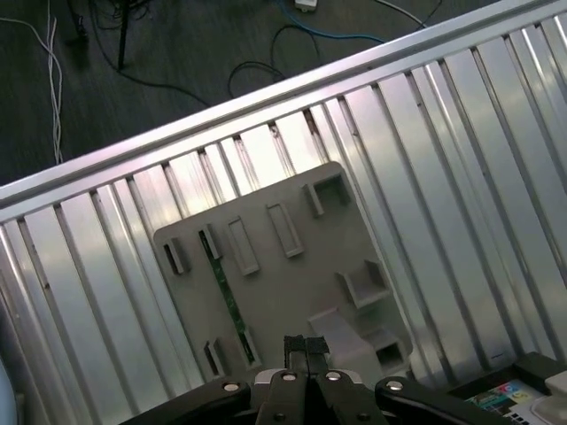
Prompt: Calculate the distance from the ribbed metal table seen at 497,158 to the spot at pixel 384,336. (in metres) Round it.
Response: 0.23

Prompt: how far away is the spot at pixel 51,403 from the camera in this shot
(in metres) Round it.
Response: 0.35

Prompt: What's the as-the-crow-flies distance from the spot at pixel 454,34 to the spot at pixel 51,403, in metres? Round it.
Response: 0.58

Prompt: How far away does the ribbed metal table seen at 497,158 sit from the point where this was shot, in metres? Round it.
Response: 0.38

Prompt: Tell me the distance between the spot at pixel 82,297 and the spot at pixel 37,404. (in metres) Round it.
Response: 0.11

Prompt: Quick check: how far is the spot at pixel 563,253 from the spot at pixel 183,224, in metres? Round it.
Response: 0.41

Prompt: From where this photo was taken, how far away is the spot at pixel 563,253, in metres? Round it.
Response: 0.38

